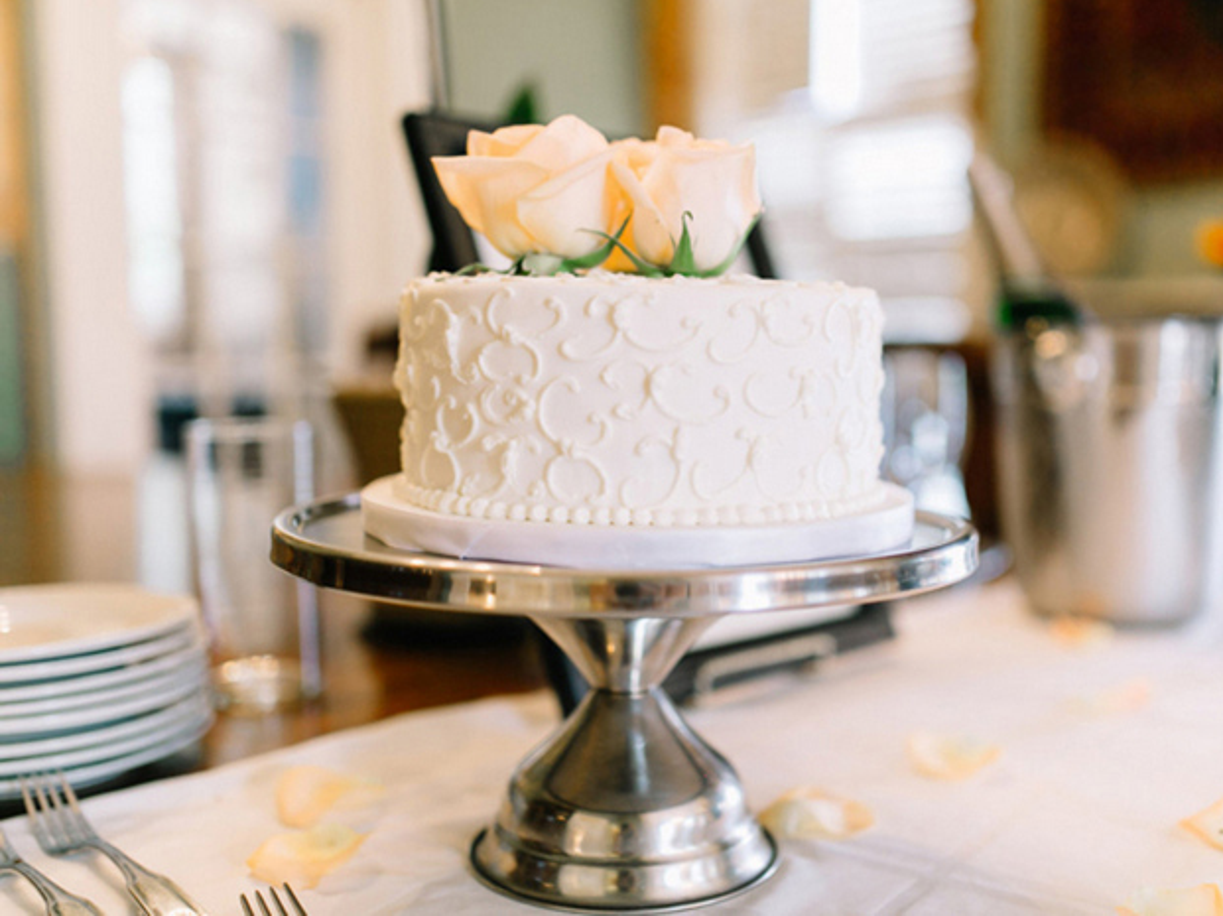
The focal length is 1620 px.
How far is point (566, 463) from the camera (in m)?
0.659
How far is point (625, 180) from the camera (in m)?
0.677
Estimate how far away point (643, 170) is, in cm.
68.6
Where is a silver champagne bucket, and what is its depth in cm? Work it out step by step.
Location: (1123, 461)
Opposite edges: (1115, 619), (1127, 320)
Apparent size = sqrt((1127 - 1115)**2 + (619 - 320)**2) = 299 px
Physical size ~ 19.3 cm
Distance = focal length * physical size / apparent size = 1620 * 19.3 / 299 = 104.6 cm
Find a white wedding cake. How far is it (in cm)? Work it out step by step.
Location: (633, 387)
Opposite edges: (404, 331), (881, 450)
Apparent size = sqrt((881 - 404)**2 + (450 - 331)**2) = 492 px
Physical size ~ 20.1 cm
Distance = focal length * physical size / apparent size = 1620 * 20.1 / 492 = 66.2 cm
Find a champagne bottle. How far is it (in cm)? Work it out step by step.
Location: (1017, 257)
Opposite edges: (973, 156), (1044, 324)
Apparent size = sqrt((1044 - 973)**2 + (324 - 156)**2) = 182 px
Physical size ~ 12.6 cm
Distance = focal length * physical size / apparent size = 1620 * 12.6 / 182 = 112.2 cm
